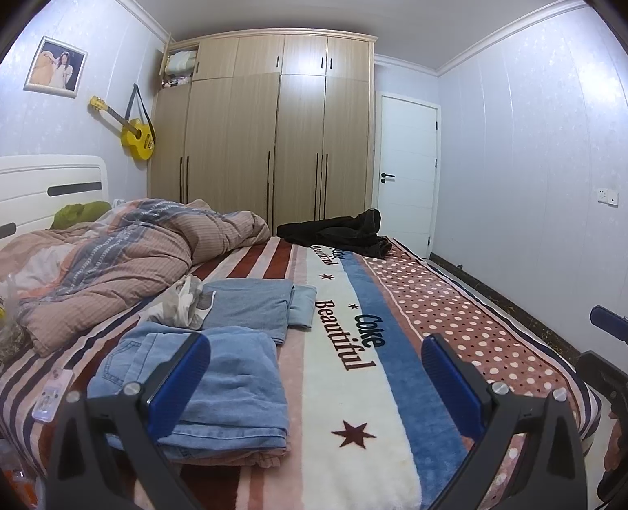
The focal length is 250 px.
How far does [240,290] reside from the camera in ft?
1.914

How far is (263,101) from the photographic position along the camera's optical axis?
187.6 centimetres

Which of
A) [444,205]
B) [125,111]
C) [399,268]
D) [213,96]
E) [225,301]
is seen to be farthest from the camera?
[444,205]

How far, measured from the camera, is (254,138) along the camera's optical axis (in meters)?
1.964

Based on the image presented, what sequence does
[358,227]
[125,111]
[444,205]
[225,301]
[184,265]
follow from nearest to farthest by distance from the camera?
1. [225,301]
2. [184,265]
3. [358,227]
4. [125,111]
5. [444,205]

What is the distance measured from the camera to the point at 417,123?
2.521 metres

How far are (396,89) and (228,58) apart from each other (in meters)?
1.906

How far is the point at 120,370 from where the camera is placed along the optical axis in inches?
9.01

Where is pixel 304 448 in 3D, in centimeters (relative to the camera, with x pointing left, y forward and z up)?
(1.3, 24.1, -23.8)

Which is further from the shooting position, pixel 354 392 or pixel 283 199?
pixel 283 199

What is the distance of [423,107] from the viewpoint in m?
2.462

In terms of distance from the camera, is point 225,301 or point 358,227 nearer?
point 225,301

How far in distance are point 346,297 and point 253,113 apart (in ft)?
6.304

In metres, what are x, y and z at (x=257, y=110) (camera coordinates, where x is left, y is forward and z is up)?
(0.494, 1.896, 1.265)

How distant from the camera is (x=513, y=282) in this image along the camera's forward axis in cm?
153.2

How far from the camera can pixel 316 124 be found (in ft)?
6.473

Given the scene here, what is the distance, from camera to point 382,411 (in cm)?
29.7

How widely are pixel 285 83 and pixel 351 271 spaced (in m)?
1.887

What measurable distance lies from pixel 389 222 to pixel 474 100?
1.756 metres

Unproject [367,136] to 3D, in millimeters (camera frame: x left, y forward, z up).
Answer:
(-475, 2030, 1059)

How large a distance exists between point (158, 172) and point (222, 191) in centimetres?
71.4

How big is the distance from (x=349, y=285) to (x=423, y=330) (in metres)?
0.301
